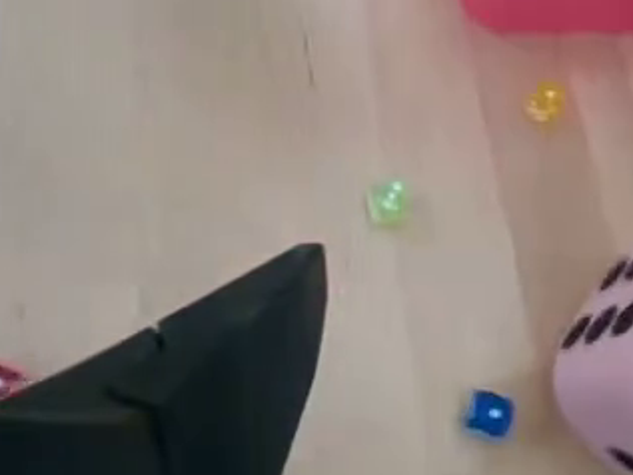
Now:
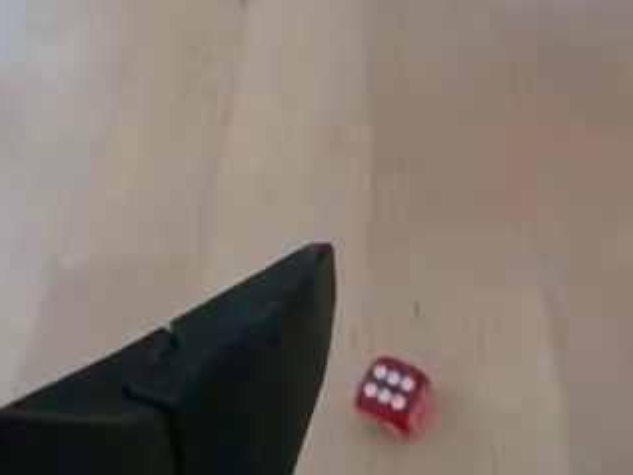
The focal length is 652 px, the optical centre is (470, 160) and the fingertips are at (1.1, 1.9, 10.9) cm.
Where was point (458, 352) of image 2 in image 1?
[56, 351]
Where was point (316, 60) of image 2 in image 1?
out of view
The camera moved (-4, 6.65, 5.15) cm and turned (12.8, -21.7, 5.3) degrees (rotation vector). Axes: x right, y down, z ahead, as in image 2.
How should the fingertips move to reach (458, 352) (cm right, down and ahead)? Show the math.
In image 1: (56, 351)
Lens distortion: small
With the camera's turn undone = (56, 351) rotated by (-12.8, 21.7, -5.3) degrees = (349, 508)
Shift in y = 508 − 352 = 156 px
Pixels from centre = 508 − 160 = 348 px
Depth = (focal length × move down − pixels from centre × move ahead) ÷ shift = (652 × 6.65 − 348 × 5.15) ÷ 156 = (4335.8 − 1792.2) ÷ 156 = 2543.6 ÷ 156 = 16.3 cm
Right of the camera = (x − centre x) × depth ÷ focal length = (458 − 470) × 16.3 ÷ 652 = -0.3 cm
Down from the camera = (y − centre y) × depth ÷ focal length = (352 − 160) × 16.3 ÷ 652 = 4.8 cm
From the fingertips = (right, down, depth) − fingertips = (-0.3, 4.8, 16.3) − (1.1, 1.9, 10.9) = (-1.4, 2.9, 5.4) cm
Is that point where the fingertips would close? no
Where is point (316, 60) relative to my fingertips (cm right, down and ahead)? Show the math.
In image 1: out of view, so can't triangulate
Depth by eye ≈ 23.5 cm
Right of the camera = (x − centre x) × depth ÷ focal length = (316 − 470) × 23.5 ÷ 652 = -5.6 cm
Down from the camera = (y − centre y) × depth ÷ focal length = (60 − 160) × 23.5 ÷ 652 = -3.6 cm
From the fingertips = (right, down, depth) − fingertips = (-5.6, -3.6, 23.5) − (1.1, 1.9, 10.9) = (-6.7, -5.5, 12.6) cm
Is that point where the fingertips would close? no
